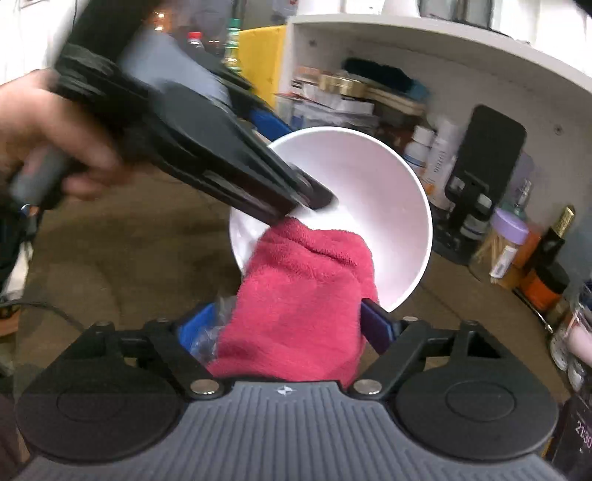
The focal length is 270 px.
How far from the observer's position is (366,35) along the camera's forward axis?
357 millimetres

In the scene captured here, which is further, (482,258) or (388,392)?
(482,258)

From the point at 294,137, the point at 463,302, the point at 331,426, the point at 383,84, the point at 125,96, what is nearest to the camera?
the point at 331,426

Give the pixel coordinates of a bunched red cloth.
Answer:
(300, 292)

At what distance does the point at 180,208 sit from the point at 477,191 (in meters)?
0.319

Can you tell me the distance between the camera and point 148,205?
26.9 cm

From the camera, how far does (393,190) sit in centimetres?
17.9

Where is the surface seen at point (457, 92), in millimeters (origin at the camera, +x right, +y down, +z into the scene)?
(279, -245, 332)

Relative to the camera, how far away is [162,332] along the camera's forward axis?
0.079 m

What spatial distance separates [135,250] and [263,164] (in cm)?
16.0

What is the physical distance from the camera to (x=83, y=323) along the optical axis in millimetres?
149

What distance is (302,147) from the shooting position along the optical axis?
17.5 centimetres

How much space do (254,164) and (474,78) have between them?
1.398 ft

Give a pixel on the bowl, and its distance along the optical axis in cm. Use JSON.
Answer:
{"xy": [374, 192], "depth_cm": 18.8}

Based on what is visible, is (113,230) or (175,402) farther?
(113,230)

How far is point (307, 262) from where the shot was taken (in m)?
0.126

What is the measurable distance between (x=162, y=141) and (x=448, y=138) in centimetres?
36.8

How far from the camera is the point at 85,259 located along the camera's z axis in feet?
0.640

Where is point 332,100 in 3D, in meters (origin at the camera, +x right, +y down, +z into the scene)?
(0.071, -0.216, 0.374)
